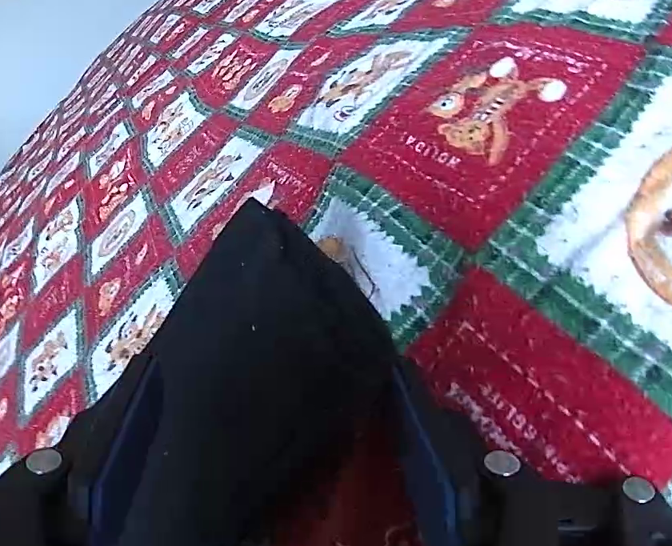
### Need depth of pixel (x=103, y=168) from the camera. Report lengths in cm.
57.0

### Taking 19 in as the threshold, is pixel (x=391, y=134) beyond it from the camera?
Nope

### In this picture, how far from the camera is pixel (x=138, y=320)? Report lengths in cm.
27.2

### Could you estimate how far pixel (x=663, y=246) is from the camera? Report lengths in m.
0.097

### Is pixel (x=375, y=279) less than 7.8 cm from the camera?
Nope

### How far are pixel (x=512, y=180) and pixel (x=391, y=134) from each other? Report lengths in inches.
2.7

